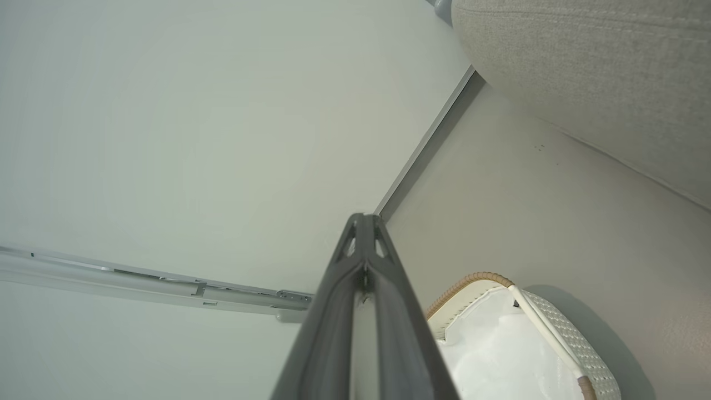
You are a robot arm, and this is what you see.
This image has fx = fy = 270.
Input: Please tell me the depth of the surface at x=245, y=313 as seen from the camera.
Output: approximately 812 millimetres
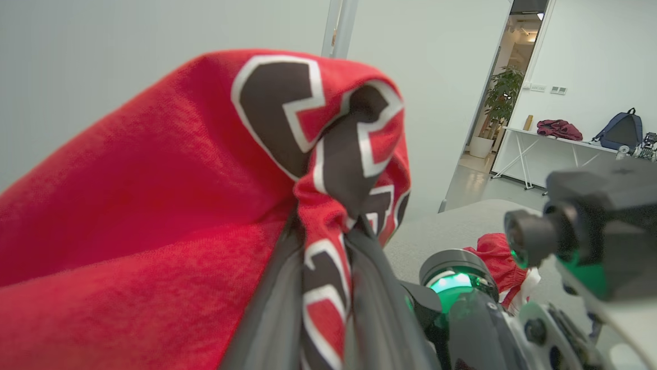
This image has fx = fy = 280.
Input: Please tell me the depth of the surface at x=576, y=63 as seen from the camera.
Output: approximately 3241 millimetres
